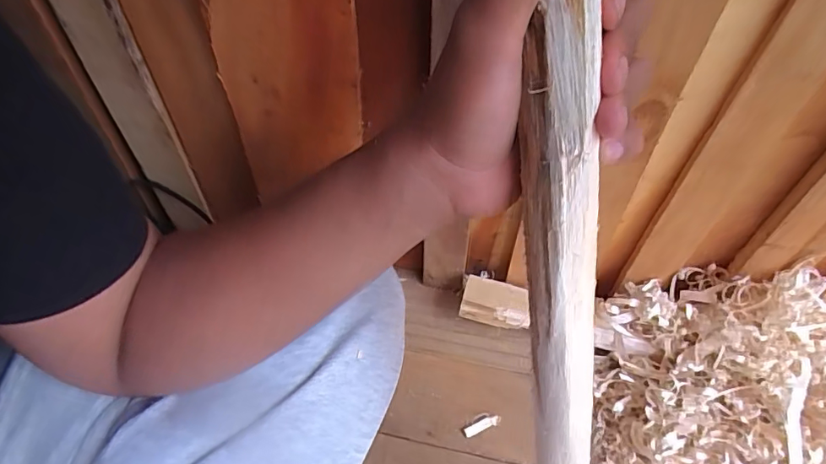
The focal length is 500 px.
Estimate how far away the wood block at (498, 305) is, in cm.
55.1
